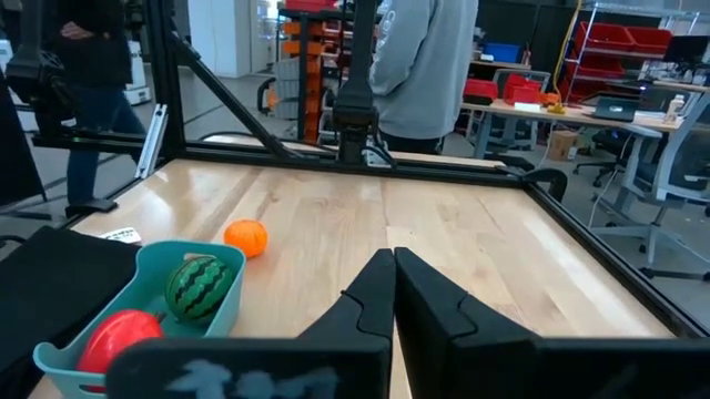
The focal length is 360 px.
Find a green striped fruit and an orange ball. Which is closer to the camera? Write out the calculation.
Green striped fruit: pixel (201, 280), depth ≈ 31.3 cm
Orange ball: pixel (245, 233), depth ≈ 43.2 cm
Compare the depths: 31.3 < 43.2
Closer to the camera: green striped fruit
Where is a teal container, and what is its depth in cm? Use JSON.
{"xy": [161, 256], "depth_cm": 34.7}
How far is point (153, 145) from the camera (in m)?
0.64
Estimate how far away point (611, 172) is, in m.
3.35
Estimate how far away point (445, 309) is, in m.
0.07
